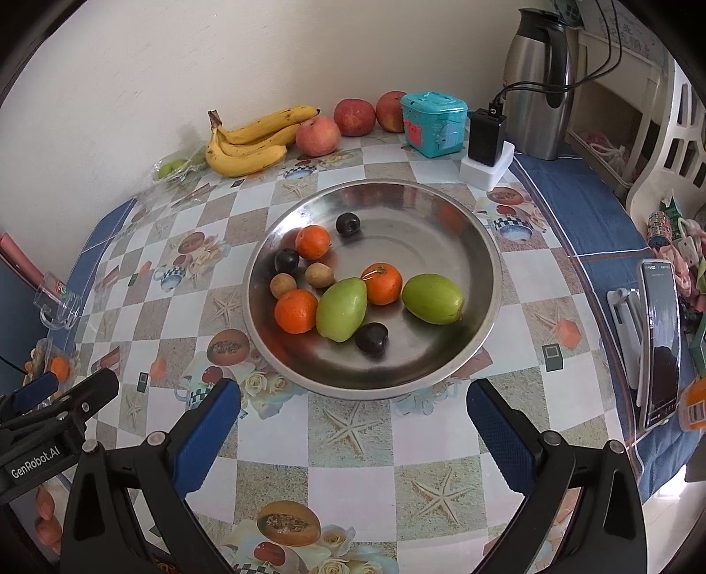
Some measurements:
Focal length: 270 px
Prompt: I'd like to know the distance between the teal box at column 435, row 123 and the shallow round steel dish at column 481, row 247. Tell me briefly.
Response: About 0.204 metres apart.

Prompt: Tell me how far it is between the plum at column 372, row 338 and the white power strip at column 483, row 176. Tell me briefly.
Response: Straight line: 0.254 metres.

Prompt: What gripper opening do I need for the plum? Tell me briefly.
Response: The plum: about 0.028 metres.

